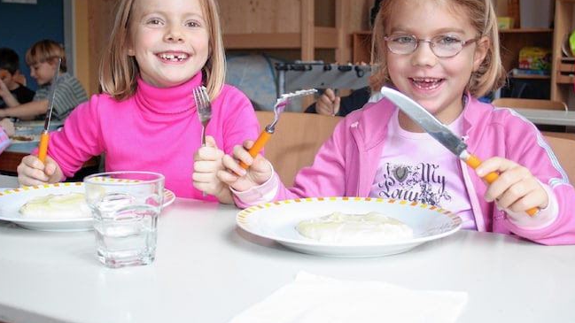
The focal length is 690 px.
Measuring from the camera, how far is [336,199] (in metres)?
1.12

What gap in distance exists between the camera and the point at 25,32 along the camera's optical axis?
6201mm

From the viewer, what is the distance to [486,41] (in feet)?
4.55

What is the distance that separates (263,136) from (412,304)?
1.40 ft

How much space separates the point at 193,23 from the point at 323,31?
4.46 metres

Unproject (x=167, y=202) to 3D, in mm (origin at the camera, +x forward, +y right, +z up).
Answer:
(1115, -193, -66)

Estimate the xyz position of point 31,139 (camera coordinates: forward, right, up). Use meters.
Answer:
(2.80, -1.04, 0.09)

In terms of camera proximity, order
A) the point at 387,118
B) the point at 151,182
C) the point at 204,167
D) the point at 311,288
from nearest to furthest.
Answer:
the point at 311,288
the point at 151,182
the point at 204,167
the point at 387,118

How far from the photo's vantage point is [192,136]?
1606 millimetres

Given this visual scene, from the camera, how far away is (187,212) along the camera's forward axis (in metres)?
1.14

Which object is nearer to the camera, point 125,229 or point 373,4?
point 125,229

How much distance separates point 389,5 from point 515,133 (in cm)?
36

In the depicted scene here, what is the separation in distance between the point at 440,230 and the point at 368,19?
18.3 feet

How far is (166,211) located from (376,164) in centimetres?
45

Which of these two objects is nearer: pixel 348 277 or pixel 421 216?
pixel 348 277

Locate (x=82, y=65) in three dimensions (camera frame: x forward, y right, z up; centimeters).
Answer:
(686, -204, 96)

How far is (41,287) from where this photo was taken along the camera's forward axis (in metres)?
0.76

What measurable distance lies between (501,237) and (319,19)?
17.2 ft

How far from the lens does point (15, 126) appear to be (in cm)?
330

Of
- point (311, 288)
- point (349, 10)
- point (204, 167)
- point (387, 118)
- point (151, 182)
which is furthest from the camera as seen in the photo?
point (349, 10)

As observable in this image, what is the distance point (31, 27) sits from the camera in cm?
626

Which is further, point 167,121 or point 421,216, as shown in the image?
point 167,121

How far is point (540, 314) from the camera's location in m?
0.67
